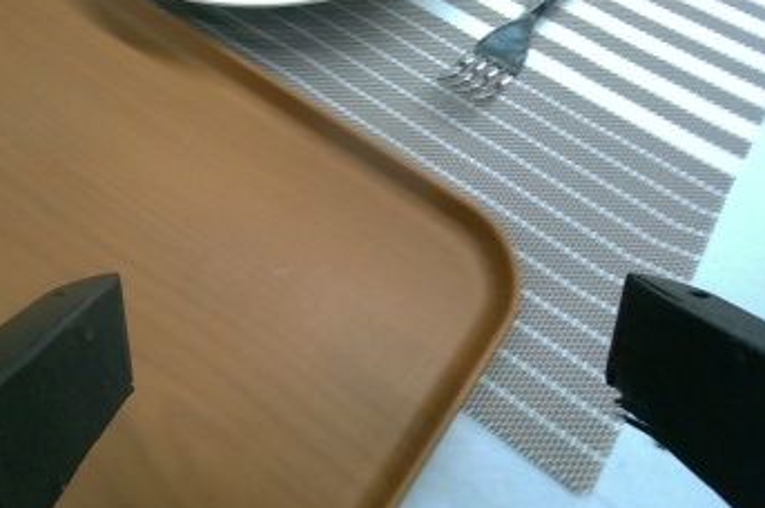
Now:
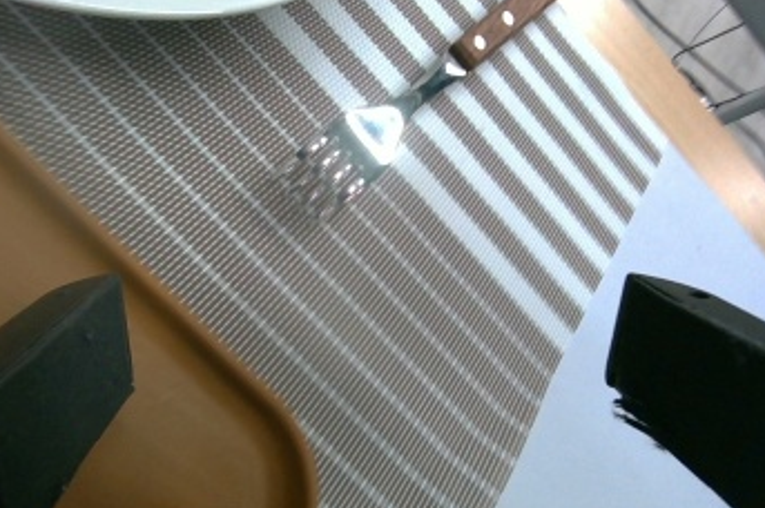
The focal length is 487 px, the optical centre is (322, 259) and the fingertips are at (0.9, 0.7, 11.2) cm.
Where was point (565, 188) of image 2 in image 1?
[702, 49]
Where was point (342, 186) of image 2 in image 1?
[490, 86]
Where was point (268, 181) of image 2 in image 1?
[436, 93]
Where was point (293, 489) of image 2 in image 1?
[502, 274]
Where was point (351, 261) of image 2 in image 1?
[509, 132]
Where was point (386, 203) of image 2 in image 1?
[529, 91]
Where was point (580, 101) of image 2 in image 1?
out of view
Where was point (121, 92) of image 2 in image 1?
[329, 61]
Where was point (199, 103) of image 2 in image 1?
[379, 57]
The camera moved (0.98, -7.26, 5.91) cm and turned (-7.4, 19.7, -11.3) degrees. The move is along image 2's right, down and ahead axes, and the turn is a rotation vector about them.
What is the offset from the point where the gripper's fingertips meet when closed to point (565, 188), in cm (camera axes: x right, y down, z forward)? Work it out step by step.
Same point in image 1: (702, 49)
Lens distortion: small
Corrected for the turn = (702, 49) rotated by (7.4, -19.7, 11.3) degrees = (527, 72)
Disparity in y = 72 - 188 = -116 px
Pixels from centre = 72 - 259 = -187 px
Depth = (focal length * move down - pixels from centre * move ahead) / disparity = (487 * (-7.26) - (-187) * 5.91) / (-116) = (-3535.62 - (-1105.17)) / (-116) = -2430.45 / (-116) = 21.0 cm
Right of the camera = (x - centre x) * depth / focal length = (565 - 322) * 21.0 / 487 = 10.5 cm
Down from the camera = (y - centre y) * depth / focal length = (188 - 259) * 21.0 / 487 = -3.1 cm
From the fingertips = (right, down, depth) - fingertips = (10.5, -3.1, 21.0) - (0.9, 0.7, 11.2) = (9.6, -3.8, 9.8) cm
Is that point where the fingertips would close? no
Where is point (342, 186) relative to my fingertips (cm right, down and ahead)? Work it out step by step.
Same point in image 1: (490, 86)
Lens distortion: small
Corrected for the turn = (490, 86) rotated by (7.4, -19.7, 11.3) degrees = (357, 46)
Disparity in y = 46 - 186 = -140 px
Pixels from centre = 46 - 259 = -213 px
Depth = (focal length * move down - pixels from centre * move ahead) / disparity = (487 * (-7.26) - (-213) * 5.91) / (-140) = (-3535.62 - (-1258.83)) / (-140) = -2276.79 / (-140) = 16.3 cm
Right of the camera = (x - centre x) * depth / focal length = (342 - 322) * 16.3 / 487 = 0.7 cm
Down from the camera = (y - centre y) * depth / focal length = (186 - 259) * 16.3 / 487 = -2.4 cm
From the fingertips = (right, down, depth) - fingertips = (0.7, -2.4, 16.3) - (0.9, 0.7, 11.2) = (-0.2, -3.1, 5.1) cm
Is that point where the fingertips would close? no
